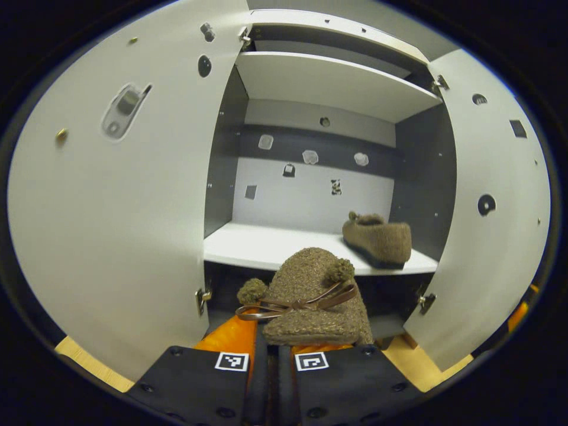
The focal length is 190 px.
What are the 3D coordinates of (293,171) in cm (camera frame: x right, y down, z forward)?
(3.0, -13.8, 54.8)

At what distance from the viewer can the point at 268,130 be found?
0.52 meters

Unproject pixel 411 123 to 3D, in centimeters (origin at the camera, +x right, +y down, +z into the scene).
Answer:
(39.6, -30.9, 42.1)

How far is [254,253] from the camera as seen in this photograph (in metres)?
0.31

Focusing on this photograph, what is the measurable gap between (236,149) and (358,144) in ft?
1.21

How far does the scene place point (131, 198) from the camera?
114 millimetres

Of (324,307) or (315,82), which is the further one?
(315,82)

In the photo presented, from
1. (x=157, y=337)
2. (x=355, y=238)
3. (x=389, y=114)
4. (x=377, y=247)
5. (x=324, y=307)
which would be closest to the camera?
(x=324, y=307)

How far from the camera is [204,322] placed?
0.28m

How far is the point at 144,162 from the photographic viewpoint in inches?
4.81

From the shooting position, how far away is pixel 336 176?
1.804ft

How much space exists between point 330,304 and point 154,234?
0.17 meters

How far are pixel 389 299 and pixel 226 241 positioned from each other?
492 millimetres

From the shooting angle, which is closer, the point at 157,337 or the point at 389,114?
the point at 157,337

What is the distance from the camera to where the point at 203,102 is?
200 mm

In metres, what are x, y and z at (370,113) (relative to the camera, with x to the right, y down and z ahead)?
(0.284, -0.366, 0.490)

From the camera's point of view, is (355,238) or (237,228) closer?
(355,238)

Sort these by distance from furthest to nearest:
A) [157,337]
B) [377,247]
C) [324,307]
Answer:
[377,247]
[157,337]
[324,307]

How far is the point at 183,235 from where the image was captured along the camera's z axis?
0.22 metres

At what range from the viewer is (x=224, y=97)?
0.935 feet

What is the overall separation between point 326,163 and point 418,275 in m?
0.43

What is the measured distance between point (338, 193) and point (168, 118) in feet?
1.68

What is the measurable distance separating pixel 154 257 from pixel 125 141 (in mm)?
126
